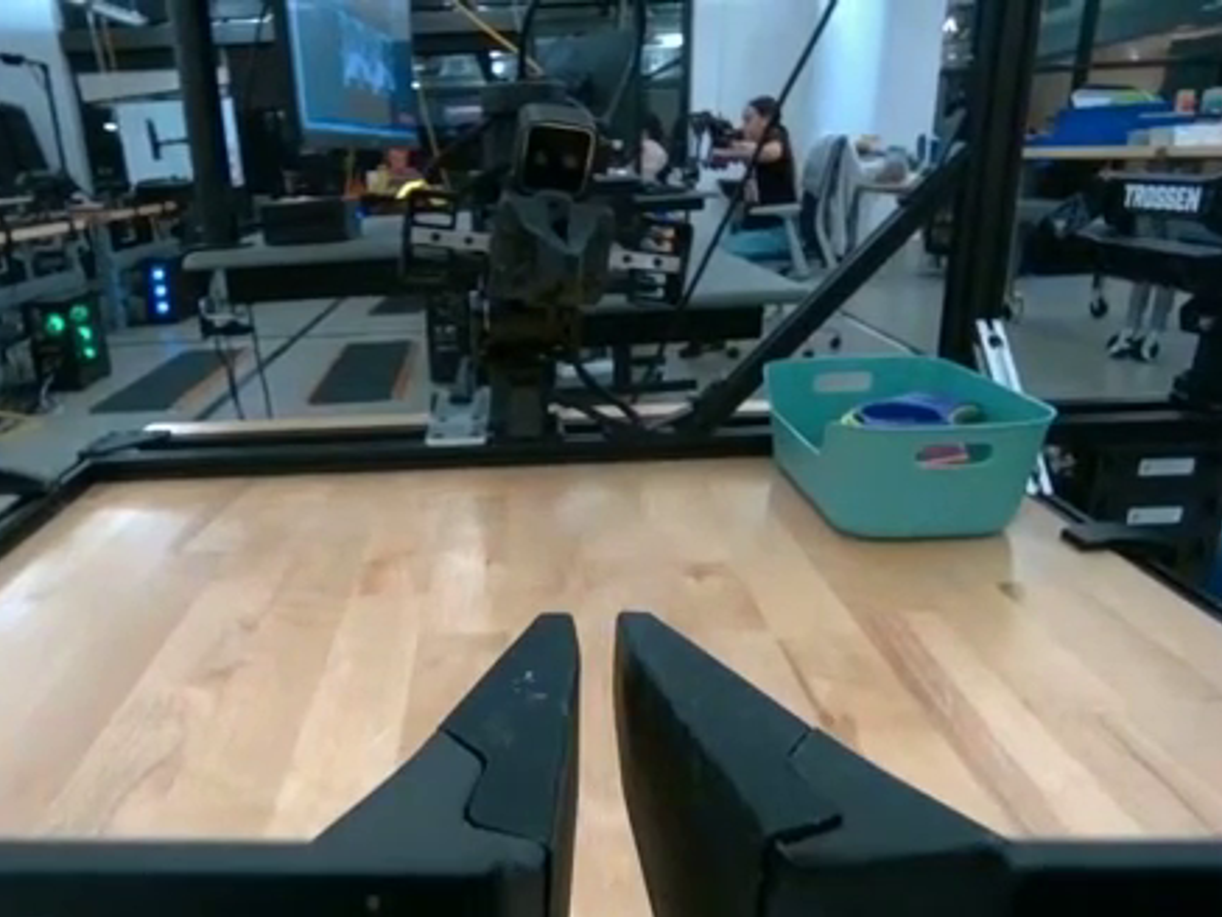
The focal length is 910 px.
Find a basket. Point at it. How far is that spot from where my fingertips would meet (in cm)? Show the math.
Where the fingertips would meet: at (597, 670), depth ≈ 11.0 cm
Basket: at (887, 493), depth ≈ 56.6 cm
Forward = object depth - fingertip depth = 56.6 - 11.0 = 45.6 cm
Right of the fingertips ≈ 22.4 cm
Down from the fingertips ≈ -3.0 cm
Straight-line distance = √(forward² + right² + down²) = √(45.6² + 22.4² + (-3.0)²) = 50.9 cm
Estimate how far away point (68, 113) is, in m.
4.98
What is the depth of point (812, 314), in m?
0.71
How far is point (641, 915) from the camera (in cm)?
30.3
